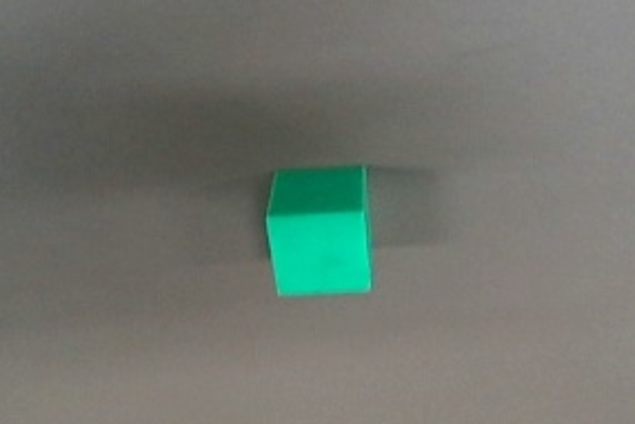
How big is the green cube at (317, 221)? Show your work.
Physical size ≈ 4.9 cm
Opposite edges: (315, 167), (322, 295)
Apparent size = √((322 - 315)² + (295 - 167)²) = 128 px
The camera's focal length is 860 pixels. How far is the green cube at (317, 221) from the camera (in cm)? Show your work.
Depth = focal length × physical size / apparent size = 860 × 4.9 / 128 = 32.9 cm
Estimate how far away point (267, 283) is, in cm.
36.3
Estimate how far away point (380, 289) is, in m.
0.36
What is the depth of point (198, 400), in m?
0.40
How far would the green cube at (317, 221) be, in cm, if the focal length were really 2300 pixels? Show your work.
Depth = focal length × physical size / apparent size = 2300 × 4.9 / 128 = 88.0 cm
